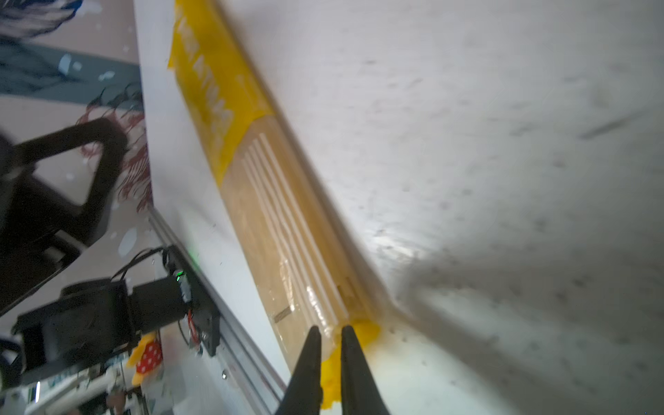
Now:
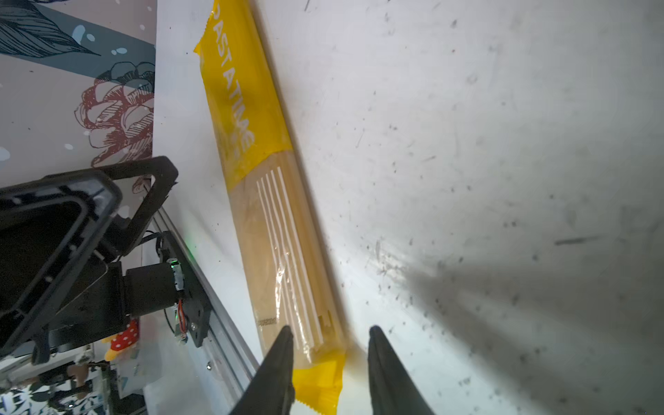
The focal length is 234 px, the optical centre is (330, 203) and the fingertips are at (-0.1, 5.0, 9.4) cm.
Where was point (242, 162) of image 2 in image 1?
[226, 147]
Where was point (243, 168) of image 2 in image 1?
[227, 153]
